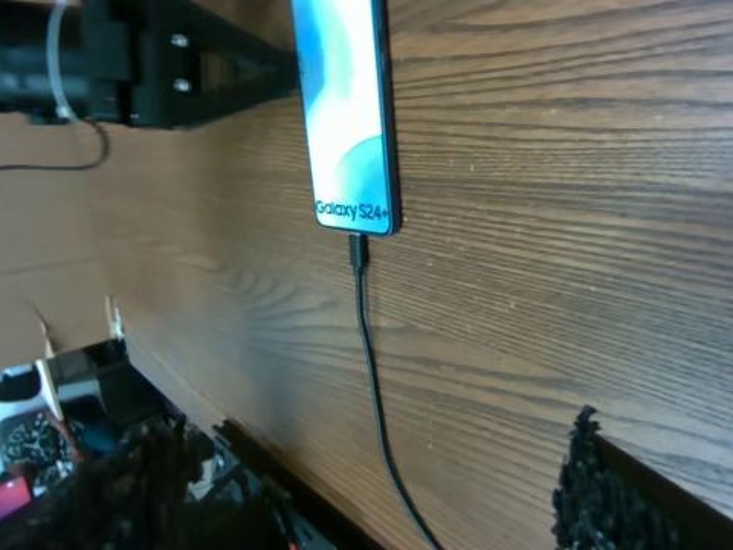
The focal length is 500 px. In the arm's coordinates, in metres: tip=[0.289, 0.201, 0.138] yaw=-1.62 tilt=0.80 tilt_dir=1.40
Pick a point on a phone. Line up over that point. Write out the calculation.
Phone: at (341, 25)
Spot straight below the gripper: (654, 272)
Gap right in the image: about -0.177 m
Gap up in the image: about 0.101 m
Image right, in the arm's axes = (cos(yaw), sin(yaw)) = (cos(-1.62), sin(-1.62)) = (-0.049, -0.999)
Image up, in the arm's axes = (-sin(yaw), cos(yaw)) = (0.999, -0.049)
Move = gap right * image right + gap up * image up = -0.177 * (-0.049, -0.999) + 0.101 * (0.999, -0.049) = (0.110, 0.172) m
Goal = tip + move = (0.289, 0.201) + (0.110, 0.172) = (0.399, 0.373) m
Length of the move = sqrt(0.110^2 + 0.172^2) = 0.204 m
Lined up before the move (within 0.02 m)? 0.204 >= 0.02, so no
